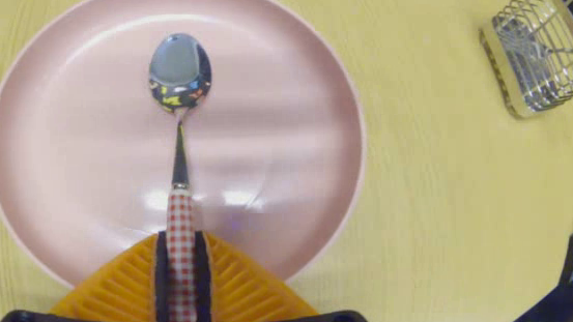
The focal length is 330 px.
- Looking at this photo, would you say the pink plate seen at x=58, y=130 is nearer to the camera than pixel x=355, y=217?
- Yes.
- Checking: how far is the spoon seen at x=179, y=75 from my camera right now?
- 16.8 centimetres.
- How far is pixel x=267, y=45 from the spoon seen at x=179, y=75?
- 6.1 centimetres.
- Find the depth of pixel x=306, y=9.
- 22.6 centimetres.
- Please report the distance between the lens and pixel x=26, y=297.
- 14.1 centimetres.
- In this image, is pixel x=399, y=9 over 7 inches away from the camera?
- Yes.
